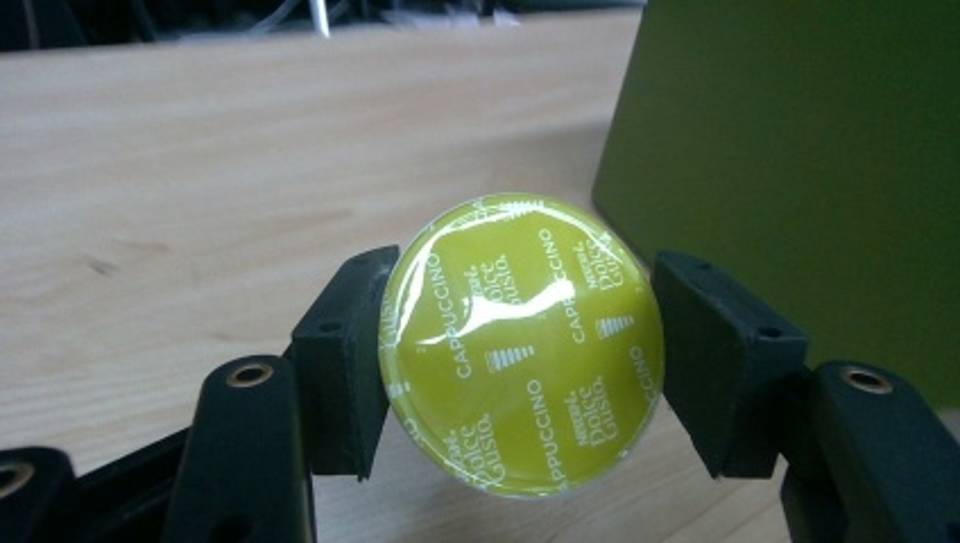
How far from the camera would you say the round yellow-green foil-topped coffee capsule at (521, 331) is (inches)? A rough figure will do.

roughly 3 in

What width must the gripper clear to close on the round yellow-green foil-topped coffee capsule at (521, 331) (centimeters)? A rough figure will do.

roughly 5 cm

